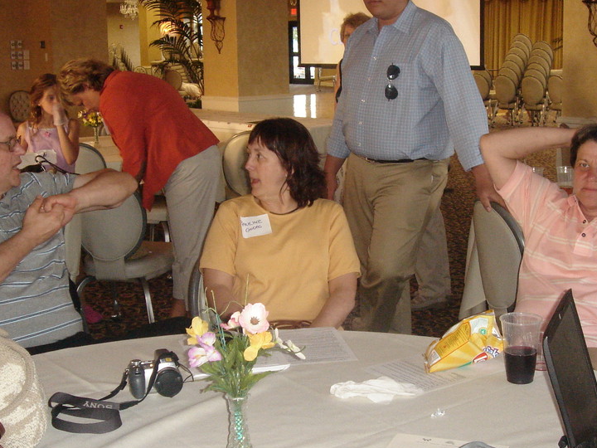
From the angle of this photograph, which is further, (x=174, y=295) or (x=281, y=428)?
(x=174, y=295)

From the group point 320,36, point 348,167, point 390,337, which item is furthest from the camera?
point 320,36

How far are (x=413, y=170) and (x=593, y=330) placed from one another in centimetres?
139

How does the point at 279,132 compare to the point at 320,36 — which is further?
the point at 320,36

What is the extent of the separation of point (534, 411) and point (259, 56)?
7.44 m

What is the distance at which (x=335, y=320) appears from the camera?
2469mm

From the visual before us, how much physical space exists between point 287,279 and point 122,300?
2.79 m

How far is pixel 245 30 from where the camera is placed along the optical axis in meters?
8.53

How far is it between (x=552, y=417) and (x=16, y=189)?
176 centimetres

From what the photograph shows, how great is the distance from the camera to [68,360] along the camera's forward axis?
2.03 m

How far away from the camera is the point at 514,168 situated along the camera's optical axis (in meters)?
2.63

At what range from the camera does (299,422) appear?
162 centimetres

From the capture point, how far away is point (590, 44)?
654 cm

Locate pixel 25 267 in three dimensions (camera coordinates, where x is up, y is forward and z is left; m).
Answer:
(-0.13, 2.47, 0.82)

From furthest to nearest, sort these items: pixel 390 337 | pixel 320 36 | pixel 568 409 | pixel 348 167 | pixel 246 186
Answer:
pixel 320 36 > pixel 246 186 > pixel 348 167 > pixel 390 337 > pixel 568 409

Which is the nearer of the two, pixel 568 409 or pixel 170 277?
pixel 568 409

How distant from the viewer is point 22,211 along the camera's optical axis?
2.53m

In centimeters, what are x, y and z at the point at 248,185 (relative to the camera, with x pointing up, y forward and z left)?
(24, 504, 31)

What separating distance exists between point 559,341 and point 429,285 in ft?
10.6

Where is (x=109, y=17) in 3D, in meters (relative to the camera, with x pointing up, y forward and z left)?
(6.69, 26.59, 6.10)

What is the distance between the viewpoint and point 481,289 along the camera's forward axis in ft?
10.6

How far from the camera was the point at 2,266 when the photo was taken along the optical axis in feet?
7.46

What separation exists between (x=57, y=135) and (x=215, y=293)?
3486 millimetres
